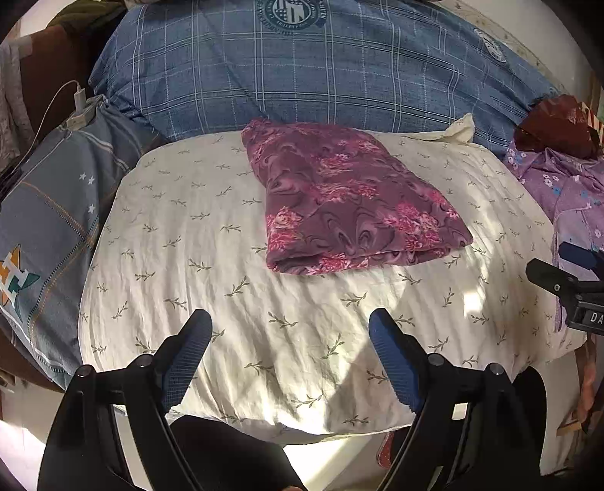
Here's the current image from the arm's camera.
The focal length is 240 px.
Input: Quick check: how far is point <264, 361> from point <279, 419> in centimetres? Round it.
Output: 5 cm
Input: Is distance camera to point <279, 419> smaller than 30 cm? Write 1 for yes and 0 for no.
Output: 1
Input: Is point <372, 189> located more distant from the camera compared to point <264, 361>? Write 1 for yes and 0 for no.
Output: 1
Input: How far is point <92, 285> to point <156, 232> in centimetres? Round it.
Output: 11 cm
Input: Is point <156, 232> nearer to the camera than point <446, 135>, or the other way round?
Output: Point <156, 232>
